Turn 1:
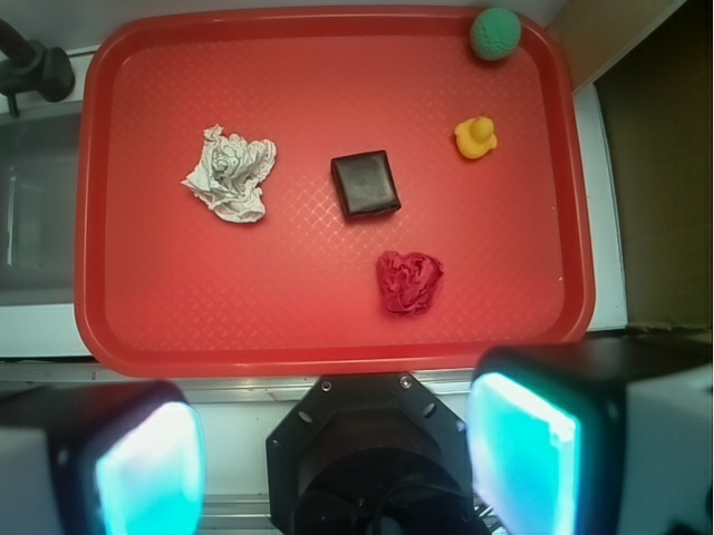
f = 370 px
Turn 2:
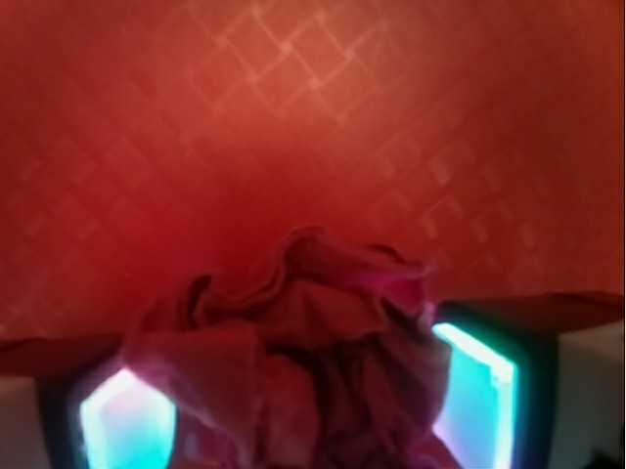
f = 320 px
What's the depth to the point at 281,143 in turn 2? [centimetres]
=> The depth is 6.8cm.
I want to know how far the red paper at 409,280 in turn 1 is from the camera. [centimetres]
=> The red paper at 409,280 in turn 1 sits about 26.3cm away.
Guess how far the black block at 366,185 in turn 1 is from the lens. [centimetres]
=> The depth is 26.7cm.
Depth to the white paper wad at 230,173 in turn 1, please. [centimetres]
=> The depth is 26.4cm.
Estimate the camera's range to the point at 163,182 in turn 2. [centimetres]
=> 6.7cm, roughly.
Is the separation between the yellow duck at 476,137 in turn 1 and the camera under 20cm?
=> No.
